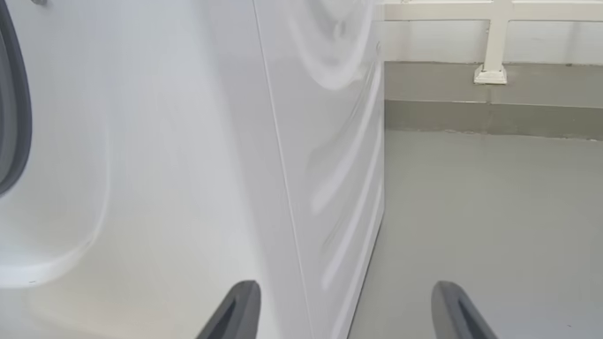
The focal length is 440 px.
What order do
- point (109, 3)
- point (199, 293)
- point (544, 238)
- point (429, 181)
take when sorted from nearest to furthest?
1. point (109, 3)
2. point (199, 293)
3. point (544, 238)
4. point (429, 181)

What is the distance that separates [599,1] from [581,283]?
543 millimetres

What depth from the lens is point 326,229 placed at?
0.367 meters

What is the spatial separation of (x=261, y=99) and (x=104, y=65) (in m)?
0.074

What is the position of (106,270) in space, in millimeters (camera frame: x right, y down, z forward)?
(-137, 71, 306)

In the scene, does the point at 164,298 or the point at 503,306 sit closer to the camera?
the point at 164,298

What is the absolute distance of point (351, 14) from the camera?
0.385 meters

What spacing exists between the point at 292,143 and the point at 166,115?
8.9 centimetres

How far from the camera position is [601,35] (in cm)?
85.9

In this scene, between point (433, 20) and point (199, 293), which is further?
point (433, 20)

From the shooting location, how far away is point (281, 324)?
0.285 meters

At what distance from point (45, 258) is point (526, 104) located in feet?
2.644

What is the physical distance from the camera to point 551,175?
2.483 feet

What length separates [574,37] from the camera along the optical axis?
875 mm

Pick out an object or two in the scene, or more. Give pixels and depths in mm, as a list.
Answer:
- white railing (500, 3): 812 mm

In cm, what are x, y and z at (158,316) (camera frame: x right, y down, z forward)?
(-10.7, 11.0, 32.0)

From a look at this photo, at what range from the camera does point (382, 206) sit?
0.667m

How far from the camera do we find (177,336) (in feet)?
1.080
